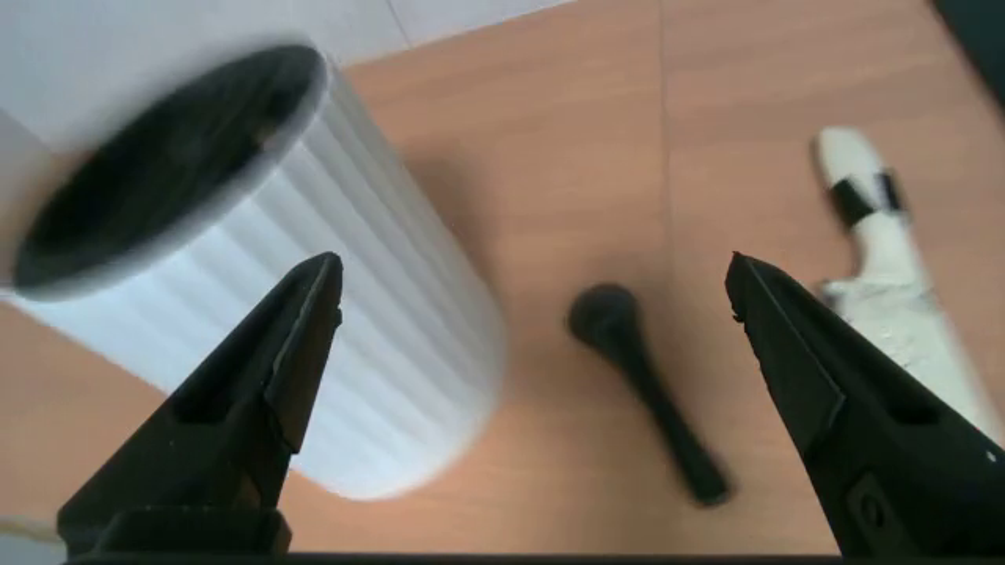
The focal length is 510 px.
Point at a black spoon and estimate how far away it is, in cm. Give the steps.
Location: (647, 391)
Edges: (585, 290), (729, 488)
Span in the image = sqrt((729 - 585)^2 + (488 - 290)^2) = 245 px
Physical span ≈ 13.8 cm
Depth = focal length * physical span / span in the image = 510 * 13.8 / 245 = 28.7 cm
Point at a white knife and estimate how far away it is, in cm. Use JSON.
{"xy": [888, 275], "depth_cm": 27.2}
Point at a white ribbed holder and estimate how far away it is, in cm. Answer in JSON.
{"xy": [236, 275], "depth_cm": 17.7}
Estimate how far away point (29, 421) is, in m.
0.471
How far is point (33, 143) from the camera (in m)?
0.880
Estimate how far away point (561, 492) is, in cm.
27.0
